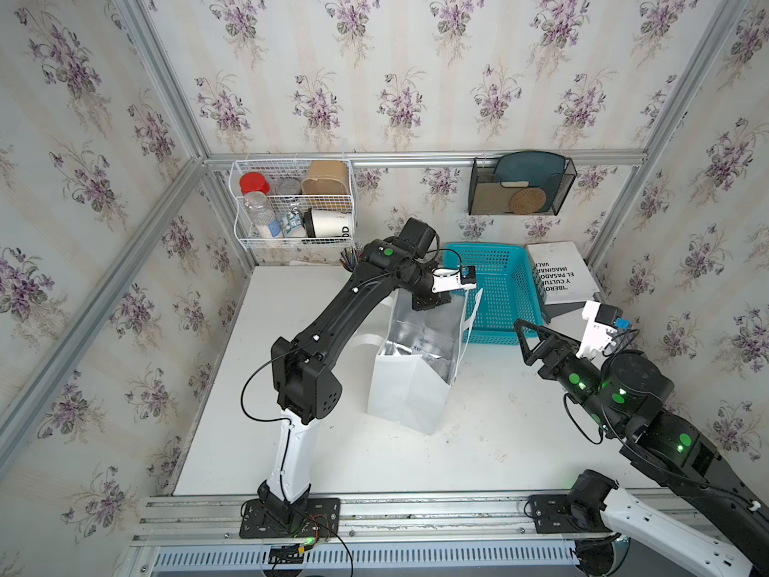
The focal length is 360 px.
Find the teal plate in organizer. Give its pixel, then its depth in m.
(533, 170), 0.945 m
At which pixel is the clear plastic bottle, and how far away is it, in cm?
(260, 216), 93.3 cm
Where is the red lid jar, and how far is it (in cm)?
(251, 181), 94.0 cm
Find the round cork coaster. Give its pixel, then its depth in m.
(523, 201), 0.993 m
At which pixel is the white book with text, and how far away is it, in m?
(564, 275), 1.087 m
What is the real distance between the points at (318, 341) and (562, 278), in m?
0.82
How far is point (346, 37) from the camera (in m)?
0.79
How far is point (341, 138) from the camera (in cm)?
95.8
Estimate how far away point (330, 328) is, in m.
0.54
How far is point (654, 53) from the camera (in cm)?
80.5
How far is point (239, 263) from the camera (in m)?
1.20
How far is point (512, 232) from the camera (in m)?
1.20
